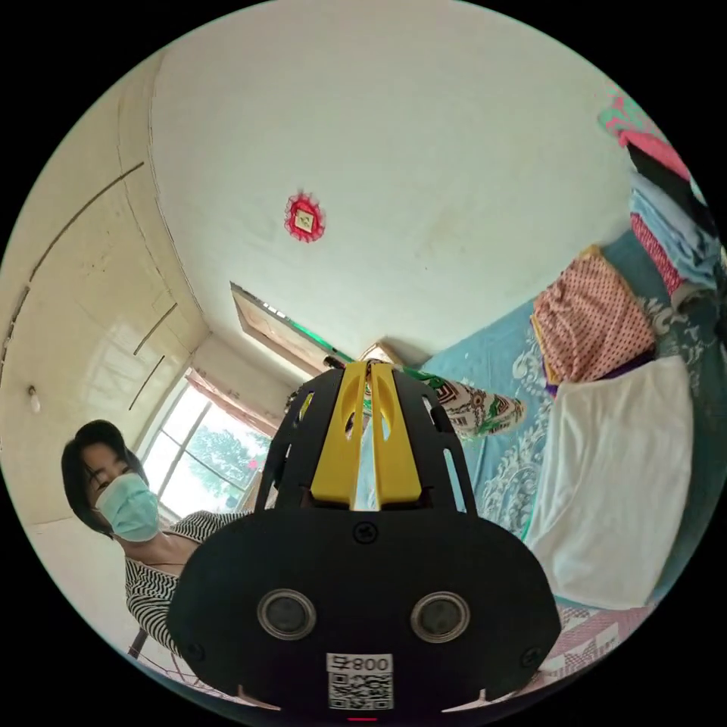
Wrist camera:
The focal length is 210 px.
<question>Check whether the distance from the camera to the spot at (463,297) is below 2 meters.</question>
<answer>Yes</answer>
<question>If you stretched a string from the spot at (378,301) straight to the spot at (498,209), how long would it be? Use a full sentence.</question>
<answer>The direct distance between the spot at (378,301) and the spot at (498,209) works out to 0.86 meters.</answer>
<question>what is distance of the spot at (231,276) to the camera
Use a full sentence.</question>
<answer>From where the picture was taken, the spot at (231,276) is about 1.85 meters away.</answer>
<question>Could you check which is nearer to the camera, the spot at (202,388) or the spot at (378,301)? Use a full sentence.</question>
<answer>Checking the spot at (202,388) against the spot at (378,301), the one with less depth is the spot at (378,301).</answer>
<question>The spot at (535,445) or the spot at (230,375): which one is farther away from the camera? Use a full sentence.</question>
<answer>Of the spot at (535,445) and the spot at (230,375), the more remote from the camera is the spot at (230,375).</answer>
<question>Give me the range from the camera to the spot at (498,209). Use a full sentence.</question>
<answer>Measured from the camera, the spot at (498,209) is 0.58 meters away.</answer>
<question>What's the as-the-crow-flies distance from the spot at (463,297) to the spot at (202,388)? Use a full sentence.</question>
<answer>In the real scene, the spot at (463,297) and the spot at (202,388) are separated by 4.44 meters, point to point.</answer>
